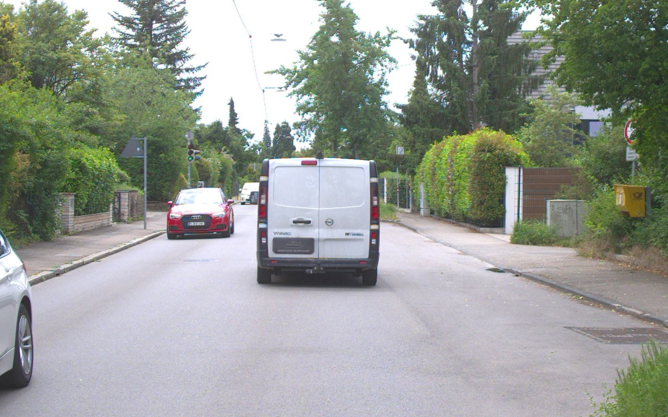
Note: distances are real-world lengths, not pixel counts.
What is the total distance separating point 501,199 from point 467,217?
516cm

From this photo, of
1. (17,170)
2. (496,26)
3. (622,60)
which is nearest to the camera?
(622,60)

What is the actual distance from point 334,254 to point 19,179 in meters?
10.8

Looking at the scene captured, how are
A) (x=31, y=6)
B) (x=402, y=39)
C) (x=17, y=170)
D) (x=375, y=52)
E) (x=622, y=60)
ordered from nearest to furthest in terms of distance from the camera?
(x=622, y=60) → (x=17, y=170) → (x=31, y=6) → (x=375, y=52) → (x=402, y=39)

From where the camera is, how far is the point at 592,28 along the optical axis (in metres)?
22.3

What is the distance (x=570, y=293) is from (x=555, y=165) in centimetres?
2570

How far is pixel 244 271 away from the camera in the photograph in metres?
24.6

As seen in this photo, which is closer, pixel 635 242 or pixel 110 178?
pixel 635 242

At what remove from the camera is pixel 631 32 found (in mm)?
21690

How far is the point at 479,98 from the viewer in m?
63.1

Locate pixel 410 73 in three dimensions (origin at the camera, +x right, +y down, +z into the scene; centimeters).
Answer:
(334, -588, 5935)

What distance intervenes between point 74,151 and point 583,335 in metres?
20.5

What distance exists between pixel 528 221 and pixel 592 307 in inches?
945

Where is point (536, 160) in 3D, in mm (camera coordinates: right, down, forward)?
(6484, -1517, 43324)

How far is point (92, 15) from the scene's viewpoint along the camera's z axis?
54778mm

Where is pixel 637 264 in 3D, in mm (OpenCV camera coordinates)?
(5414, 984, 24175)

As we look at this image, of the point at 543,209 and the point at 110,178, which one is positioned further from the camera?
the point at 543,209

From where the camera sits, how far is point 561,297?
64.6 ft

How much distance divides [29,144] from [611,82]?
39.7ft

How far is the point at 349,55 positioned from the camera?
57.3 m

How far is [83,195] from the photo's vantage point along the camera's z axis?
3715 cm

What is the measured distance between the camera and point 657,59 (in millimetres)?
22034
